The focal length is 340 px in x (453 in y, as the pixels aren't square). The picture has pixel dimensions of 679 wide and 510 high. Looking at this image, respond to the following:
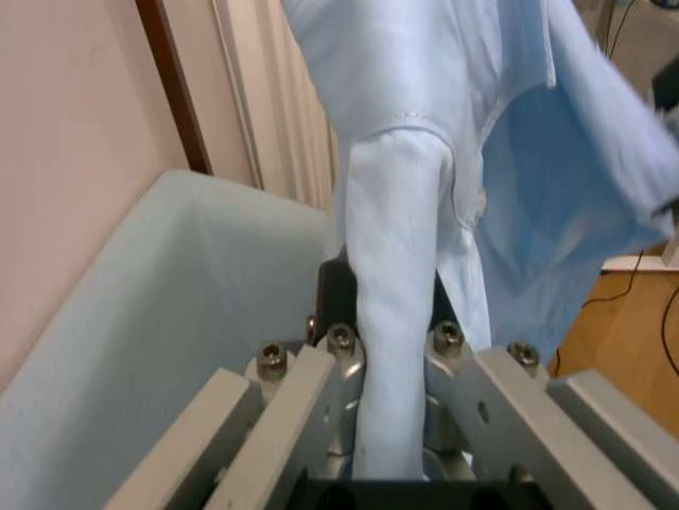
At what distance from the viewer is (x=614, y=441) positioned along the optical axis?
6.4 cm

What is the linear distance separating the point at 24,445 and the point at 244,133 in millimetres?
944

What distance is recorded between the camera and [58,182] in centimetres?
52.3

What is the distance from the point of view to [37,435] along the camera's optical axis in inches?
15.49

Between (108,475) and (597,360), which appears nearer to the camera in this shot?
(108,475)

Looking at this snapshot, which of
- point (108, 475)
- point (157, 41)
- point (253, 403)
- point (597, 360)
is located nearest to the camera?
point (253, 403)

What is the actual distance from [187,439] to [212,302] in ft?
2.319

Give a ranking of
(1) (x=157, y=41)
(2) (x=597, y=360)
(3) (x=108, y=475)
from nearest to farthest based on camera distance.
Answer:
(3) (x=108, y=475)
(1) (x=157, y=41)
(2) (x=597, y=360)

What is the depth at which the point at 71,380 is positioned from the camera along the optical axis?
0.435 metres

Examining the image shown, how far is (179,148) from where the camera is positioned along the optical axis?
32.30 inches

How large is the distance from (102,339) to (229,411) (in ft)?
1.680

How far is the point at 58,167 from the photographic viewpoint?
0.524 meters

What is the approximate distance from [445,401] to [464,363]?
0.038 ft

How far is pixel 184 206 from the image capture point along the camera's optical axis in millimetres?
673

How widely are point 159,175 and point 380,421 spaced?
793mm

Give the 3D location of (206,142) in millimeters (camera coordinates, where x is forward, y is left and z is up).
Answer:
(1004, 383, 247)

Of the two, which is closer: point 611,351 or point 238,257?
point 238,257

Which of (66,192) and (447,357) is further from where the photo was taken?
(66,192)

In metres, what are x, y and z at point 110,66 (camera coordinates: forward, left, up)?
(0.632, 0.419, 0.262)

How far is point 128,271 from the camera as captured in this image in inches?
21.56

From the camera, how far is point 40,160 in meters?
0.496

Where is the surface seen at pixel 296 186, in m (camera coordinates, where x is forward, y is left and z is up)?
(1.217, 0.144, 0.183)

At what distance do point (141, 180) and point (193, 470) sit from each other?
0.757 m
